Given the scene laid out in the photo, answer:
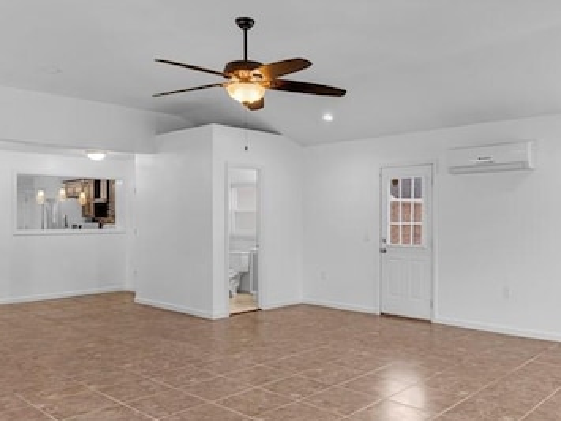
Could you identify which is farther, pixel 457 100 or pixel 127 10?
pixel 457 100

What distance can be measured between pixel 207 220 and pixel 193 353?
2.18 metres

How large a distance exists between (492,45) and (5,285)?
25.5ft

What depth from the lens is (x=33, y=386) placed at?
4.37m

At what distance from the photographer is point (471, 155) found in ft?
20.0

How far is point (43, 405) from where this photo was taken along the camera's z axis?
3926 mm

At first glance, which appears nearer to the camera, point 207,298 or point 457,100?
point 457,100

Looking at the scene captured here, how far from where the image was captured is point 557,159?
5581 millimetres

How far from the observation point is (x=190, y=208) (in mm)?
7384

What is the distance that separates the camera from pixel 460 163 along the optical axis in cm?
620

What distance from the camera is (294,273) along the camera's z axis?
322 inches

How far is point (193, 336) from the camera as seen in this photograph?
6095 mm

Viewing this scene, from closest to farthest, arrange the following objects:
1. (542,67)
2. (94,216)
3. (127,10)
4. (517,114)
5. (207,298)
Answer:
(127,10) → (542,67) → (517,114) → (207,298) → (94,216)

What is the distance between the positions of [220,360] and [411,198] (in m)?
3.48

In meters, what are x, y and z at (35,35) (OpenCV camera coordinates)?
(-2.07, -1.48, 4.65)

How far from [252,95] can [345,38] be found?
3.94 feet

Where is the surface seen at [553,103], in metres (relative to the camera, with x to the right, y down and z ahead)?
(2.90, -1.13, 5.40)

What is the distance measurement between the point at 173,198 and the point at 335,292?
2.76 meters

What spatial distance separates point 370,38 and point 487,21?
96cm

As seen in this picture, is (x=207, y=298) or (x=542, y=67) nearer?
(x=542, y=67)

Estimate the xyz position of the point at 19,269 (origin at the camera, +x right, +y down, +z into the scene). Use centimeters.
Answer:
(-413, 95, 864)

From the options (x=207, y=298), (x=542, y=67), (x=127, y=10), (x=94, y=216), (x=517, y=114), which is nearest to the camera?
(x=127, y=10)

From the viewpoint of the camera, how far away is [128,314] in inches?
298
